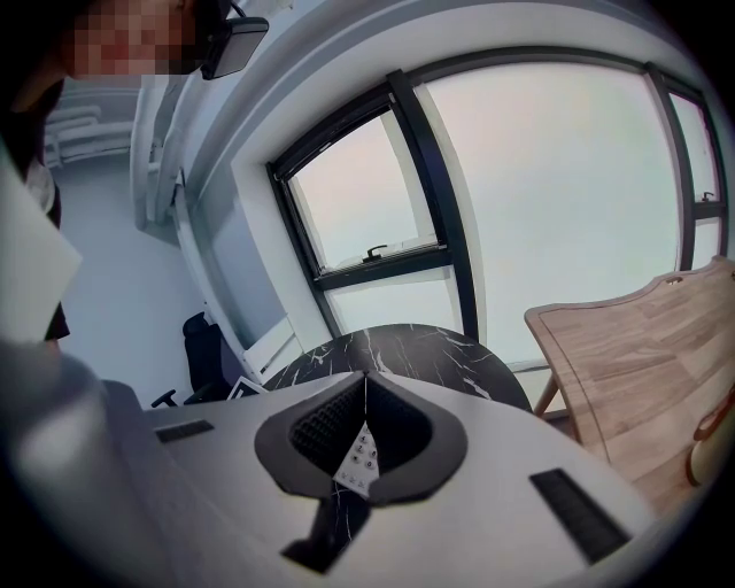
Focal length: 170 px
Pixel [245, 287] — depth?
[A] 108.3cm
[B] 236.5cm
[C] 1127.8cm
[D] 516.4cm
A
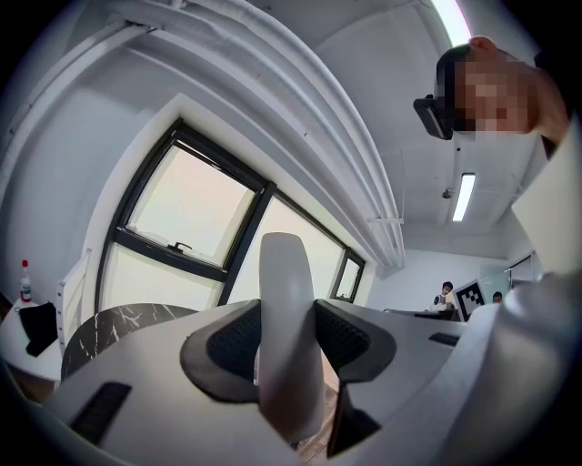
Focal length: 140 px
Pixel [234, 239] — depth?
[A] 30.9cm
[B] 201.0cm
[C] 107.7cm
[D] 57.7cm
C
